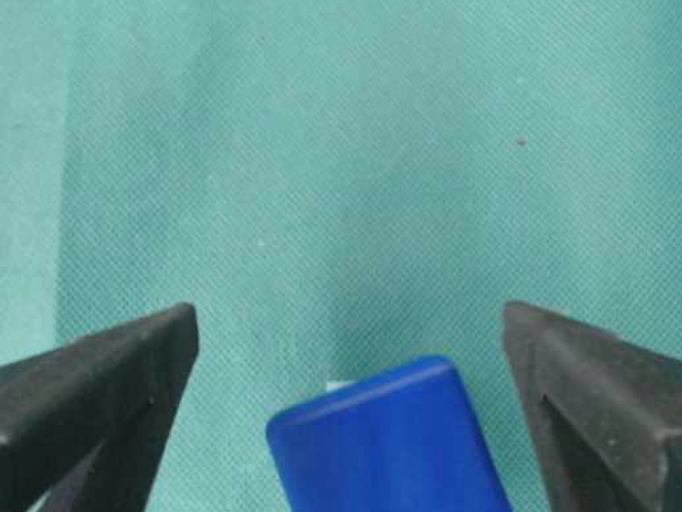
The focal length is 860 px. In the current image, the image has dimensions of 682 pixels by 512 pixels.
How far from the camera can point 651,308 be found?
0.228 meters

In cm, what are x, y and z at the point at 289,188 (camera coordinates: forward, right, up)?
(22.8, -1.4, 1.8)

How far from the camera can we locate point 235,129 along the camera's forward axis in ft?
0.753

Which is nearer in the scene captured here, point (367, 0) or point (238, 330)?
point (238, 330)

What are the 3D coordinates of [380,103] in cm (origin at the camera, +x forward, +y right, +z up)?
(23.9, 1.1, 4.2)

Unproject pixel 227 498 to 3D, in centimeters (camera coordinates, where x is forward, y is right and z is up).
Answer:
(21.0, -2.8, -6.0)

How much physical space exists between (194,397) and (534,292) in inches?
3.67

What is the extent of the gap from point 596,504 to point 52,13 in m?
0.190

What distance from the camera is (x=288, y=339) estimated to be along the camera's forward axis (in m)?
0.218

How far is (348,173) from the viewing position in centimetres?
23.3

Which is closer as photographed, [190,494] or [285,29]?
[190,494]

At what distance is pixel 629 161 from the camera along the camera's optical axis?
234 mm

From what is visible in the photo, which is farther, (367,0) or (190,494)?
(367,0)

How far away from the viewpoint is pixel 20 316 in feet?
0.701

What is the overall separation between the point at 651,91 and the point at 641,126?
0.40 inches

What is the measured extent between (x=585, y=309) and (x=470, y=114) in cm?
6.2

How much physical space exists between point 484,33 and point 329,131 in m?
0.052

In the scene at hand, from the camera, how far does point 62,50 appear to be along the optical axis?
0.757 ft

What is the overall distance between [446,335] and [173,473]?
0.077 meters

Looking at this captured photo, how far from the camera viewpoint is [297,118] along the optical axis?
0.233 meters

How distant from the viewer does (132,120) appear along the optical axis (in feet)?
0.744
